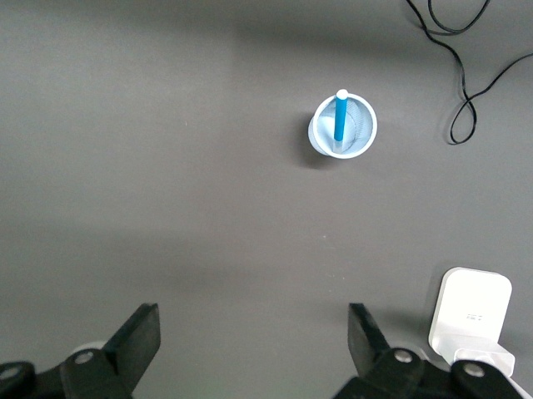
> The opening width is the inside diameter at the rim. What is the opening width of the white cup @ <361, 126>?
~0.082m.
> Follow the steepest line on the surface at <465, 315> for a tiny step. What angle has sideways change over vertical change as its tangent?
~89°.
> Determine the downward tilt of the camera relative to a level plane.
~82°.
